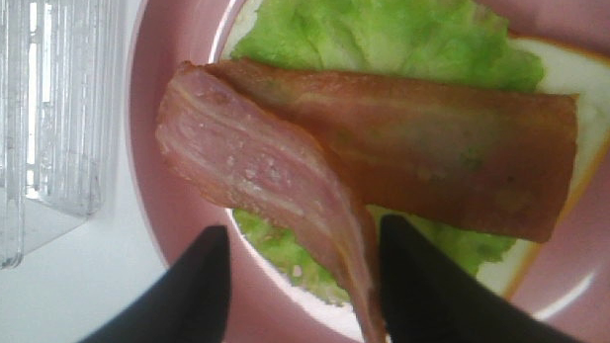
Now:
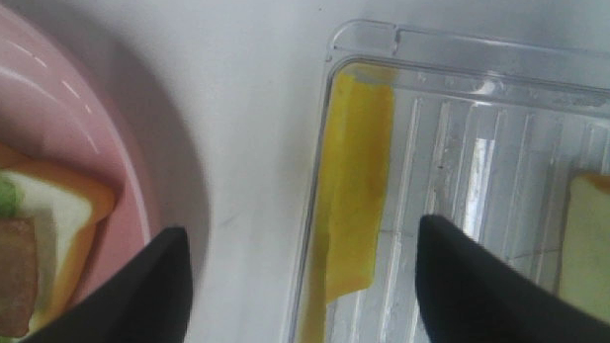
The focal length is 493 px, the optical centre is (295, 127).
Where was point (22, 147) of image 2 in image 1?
[509, 23]
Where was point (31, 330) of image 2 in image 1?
[543, 238]
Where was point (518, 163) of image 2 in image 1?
out of view
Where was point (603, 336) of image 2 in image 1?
on the gripper
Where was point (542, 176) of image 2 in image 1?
out of view
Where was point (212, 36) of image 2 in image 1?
out of view
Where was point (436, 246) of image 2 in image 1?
on the gripper
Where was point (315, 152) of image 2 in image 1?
out of view
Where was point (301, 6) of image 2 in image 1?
out of view
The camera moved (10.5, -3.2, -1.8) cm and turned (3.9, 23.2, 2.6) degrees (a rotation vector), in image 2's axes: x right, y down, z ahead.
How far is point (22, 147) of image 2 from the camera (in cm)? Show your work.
Match in image 1: (509, 23)
Lens distortion: small
With the camera's turn undone = (509, 23) rotated by (-3.9, -23.2, -2.6) degrees = (292, 61)
Shift in x = 292 - 22 = 270 px
Pixels from centre = 292 - 295 = -3 px
Depth = (focal length × move right - pixels from centre × move ahead) / shift = (493 × 10.5 - (-3) × (-1.8)) / 270 = (5176.5 - 5.4) / 270 = 5171.1 / 270 = 19.2 cm
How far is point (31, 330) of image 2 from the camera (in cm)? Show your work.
Match in image 1: (543, 238)
Lens distortion: small
With the camera's turn undone = (543, 238) rotated by (-3.9, -23.2, -2.6) degrees = (332, 254)
Shift in x = 332 - 31 = 301 px
Pixels from centre = 332 - 295 = 37 px
Depth = (focal length × move right - pixels from centre × move ahead) / shift = (493 × 10.5 - 37 × (-1.8)) / 301 = (5176.5 - (-66.6)) / 301 = 5243.1 / 301 = 17.4 cm
